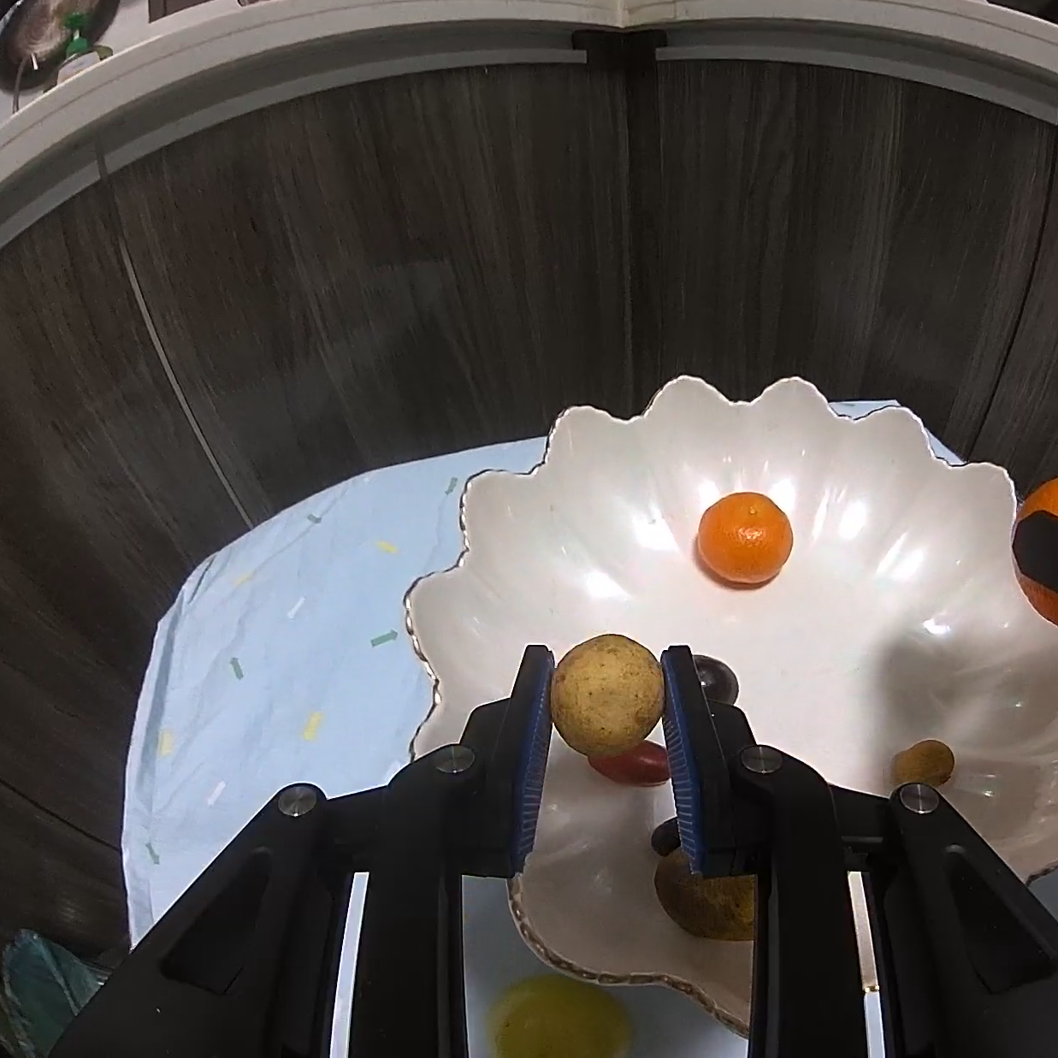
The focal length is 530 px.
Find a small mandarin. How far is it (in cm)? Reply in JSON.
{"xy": [746, 539], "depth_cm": 23.3}
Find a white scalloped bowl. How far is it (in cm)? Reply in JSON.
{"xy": [870, 631], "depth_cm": 22.7}
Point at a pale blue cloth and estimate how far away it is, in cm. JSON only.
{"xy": [271, 631], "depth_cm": 24.0}
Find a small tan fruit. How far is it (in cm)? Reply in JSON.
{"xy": [923, 761], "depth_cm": 16.2}
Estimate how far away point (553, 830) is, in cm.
15.4
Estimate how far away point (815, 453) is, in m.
0.26
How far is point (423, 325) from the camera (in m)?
0.38
